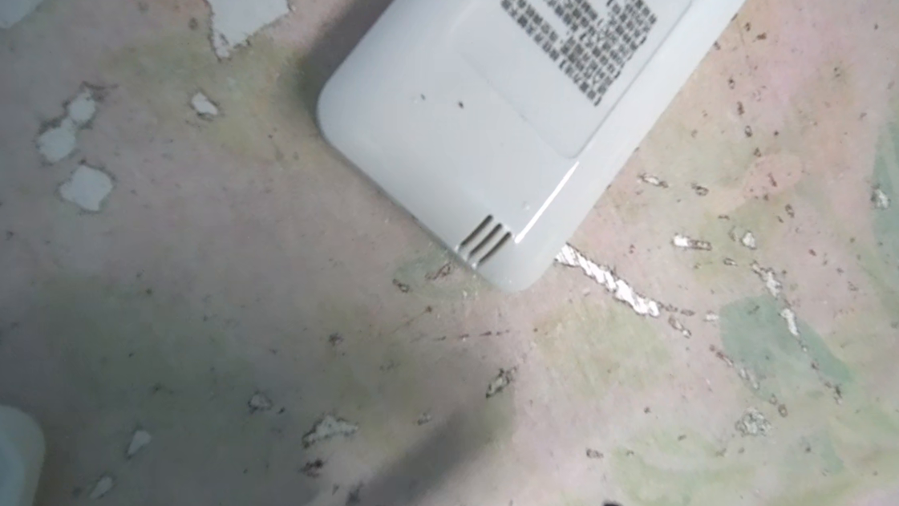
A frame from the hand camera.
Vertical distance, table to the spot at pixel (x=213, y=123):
0 in.
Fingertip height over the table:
1 in.
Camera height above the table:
4 in.
